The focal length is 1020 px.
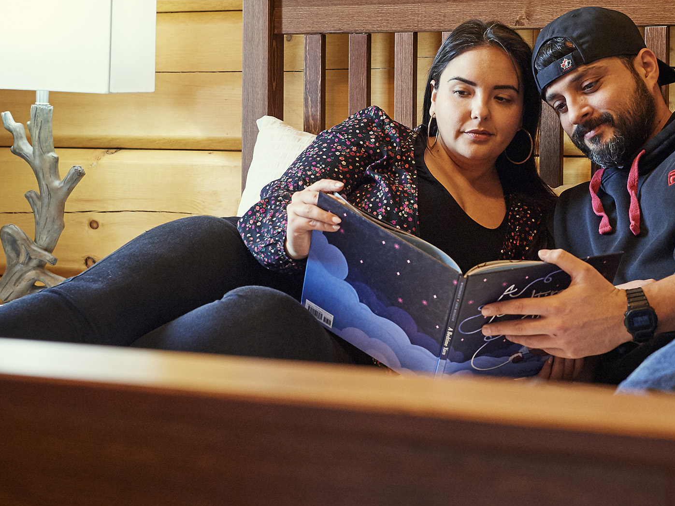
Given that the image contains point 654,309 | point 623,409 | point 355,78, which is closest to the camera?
point 623,409

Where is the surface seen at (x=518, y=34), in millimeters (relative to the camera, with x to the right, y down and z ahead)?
(329, -400, 1818)

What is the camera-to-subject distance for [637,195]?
4.92 ft

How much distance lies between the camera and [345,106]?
80.8 inches

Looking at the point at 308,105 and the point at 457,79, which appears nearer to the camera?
the point at 457,79

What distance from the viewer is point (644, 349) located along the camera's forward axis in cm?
137

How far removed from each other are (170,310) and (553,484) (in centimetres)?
108

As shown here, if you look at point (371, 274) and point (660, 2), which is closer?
point (371, 274)

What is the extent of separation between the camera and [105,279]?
140 centimetres

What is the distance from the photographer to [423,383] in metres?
0.48

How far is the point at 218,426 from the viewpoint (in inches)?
19.1

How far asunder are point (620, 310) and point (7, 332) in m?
0.71

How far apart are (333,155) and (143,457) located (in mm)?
1118

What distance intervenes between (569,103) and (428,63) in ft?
1.61

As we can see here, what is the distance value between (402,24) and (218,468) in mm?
1484

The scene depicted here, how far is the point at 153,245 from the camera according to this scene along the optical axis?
4.96 ft

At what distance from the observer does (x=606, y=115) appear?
4.92 feet

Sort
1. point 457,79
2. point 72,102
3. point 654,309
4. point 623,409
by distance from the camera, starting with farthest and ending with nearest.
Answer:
point 72,102 > point 457,79 > point 654,309 > point 623,409

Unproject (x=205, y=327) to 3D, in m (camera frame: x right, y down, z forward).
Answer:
(-0.15, 0.09, 1.25)

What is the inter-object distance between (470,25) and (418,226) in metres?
0.35

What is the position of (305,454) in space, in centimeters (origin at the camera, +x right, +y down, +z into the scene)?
(-1, 9, 47)

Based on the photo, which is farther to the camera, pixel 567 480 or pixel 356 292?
pixel 356 292

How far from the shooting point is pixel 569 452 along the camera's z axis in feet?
1.39
